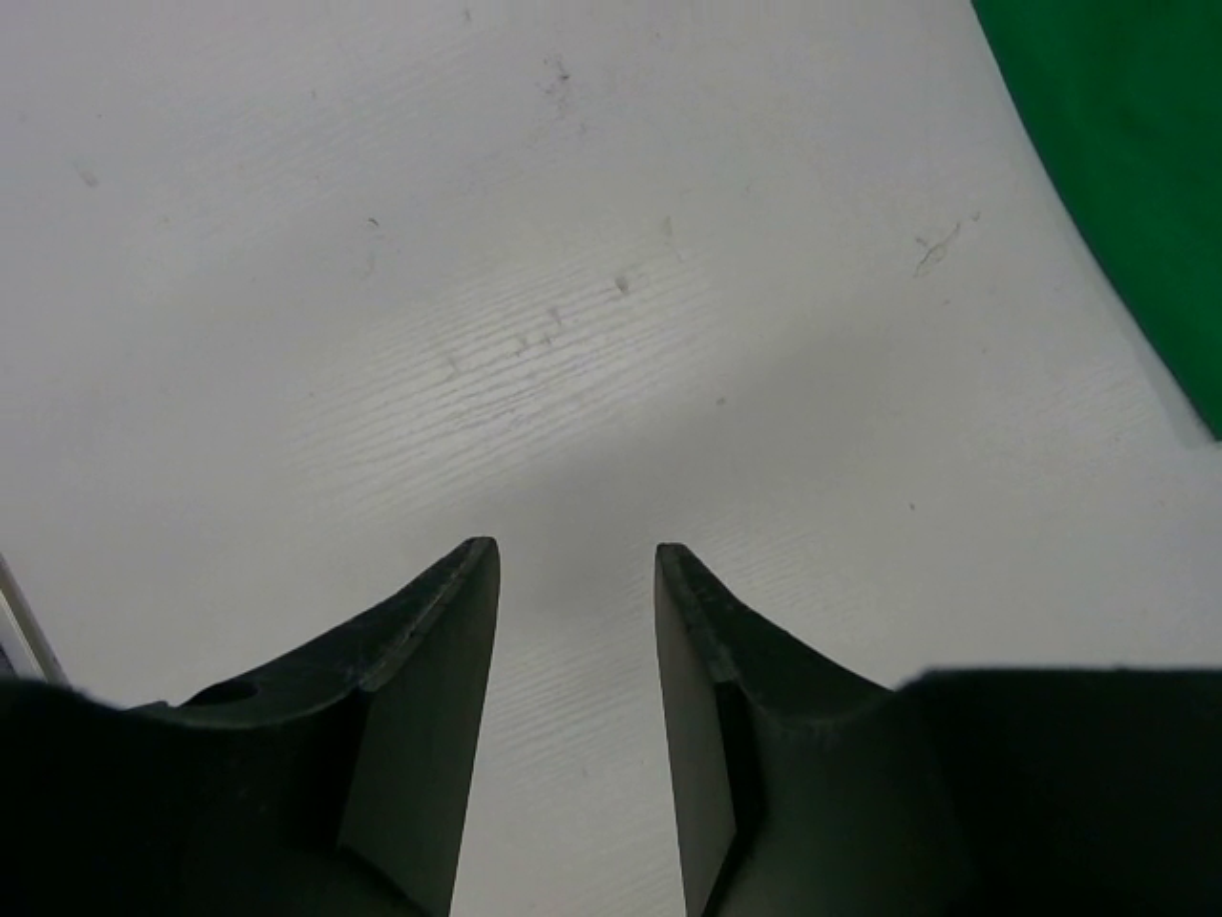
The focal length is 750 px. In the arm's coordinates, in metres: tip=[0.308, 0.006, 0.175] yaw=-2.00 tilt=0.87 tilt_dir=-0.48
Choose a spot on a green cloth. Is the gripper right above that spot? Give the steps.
Green cloth: pixel (1114, 81)
Spot straight below the gripper: (570, 507)
Gap right in the image ~ 0.221 m
Gap up in the image ~ 0.175 m
Image right, in the arm's axes = (cos(yaw), sin(yaw)) = (cos(-2.00), sin(-2.00)) = (-0.416, -0.909)
Image up, in the arm's axes = (-sin(yaw), cos(yaw)) = (0.909, -0.416)
Move = gap right * image right + gap up * image up = 0.221 * (-0.416, -0.909) + 0.175 * (0.909, -0.416) = (0.067, -0.274) m
Target = tip + move = (0.308, 0.006) + (0.067, -0.274) = (0.375, -0.268) m
Distance to move = sqrt(0.067**2 + (-0.274)**2) = 0.282 m
Lined up (within 0.02 m)? 0.282 >= 0.02, so no
